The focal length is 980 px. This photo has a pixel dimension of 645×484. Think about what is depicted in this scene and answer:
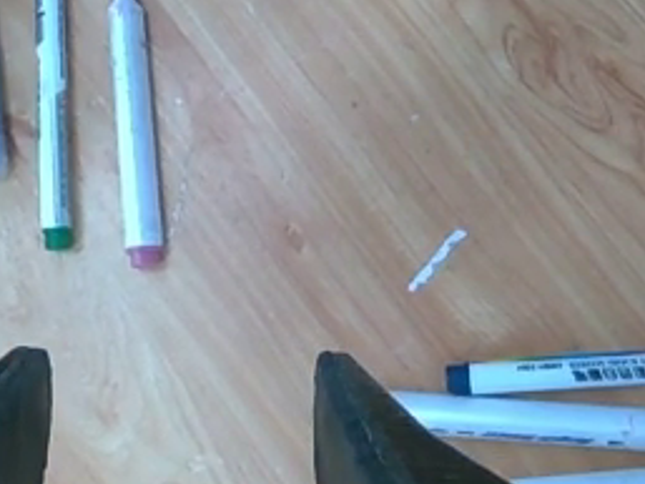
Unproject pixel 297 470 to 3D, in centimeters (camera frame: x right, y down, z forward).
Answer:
(-0.9, 7.6, 32.7)

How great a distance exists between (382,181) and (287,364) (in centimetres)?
6.9

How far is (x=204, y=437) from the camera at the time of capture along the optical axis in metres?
0.33

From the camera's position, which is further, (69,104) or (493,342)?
(69,104)

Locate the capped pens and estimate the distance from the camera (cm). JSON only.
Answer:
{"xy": [606, 427], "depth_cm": 30.5}

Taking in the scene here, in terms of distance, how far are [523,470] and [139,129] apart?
170mm

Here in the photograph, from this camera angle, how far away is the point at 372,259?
12.94 inches

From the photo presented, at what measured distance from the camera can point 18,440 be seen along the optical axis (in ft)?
0.41

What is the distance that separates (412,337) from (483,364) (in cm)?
2.5

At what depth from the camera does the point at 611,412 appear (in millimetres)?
306

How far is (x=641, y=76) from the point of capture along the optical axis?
0.32 m

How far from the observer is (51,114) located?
1.107 ft

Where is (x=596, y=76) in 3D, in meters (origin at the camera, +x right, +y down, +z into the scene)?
(0.087, -0.053, 0.324)

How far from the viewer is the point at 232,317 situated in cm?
33.3

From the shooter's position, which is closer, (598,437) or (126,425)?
(598,437)

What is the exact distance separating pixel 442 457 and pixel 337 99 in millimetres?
242

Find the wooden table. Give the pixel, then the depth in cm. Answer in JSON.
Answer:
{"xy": [631, 31], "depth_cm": 32.4}

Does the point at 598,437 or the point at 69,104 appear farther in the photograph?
the point at 69,104

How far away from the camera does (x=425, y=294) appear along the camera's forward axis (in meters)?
0.33
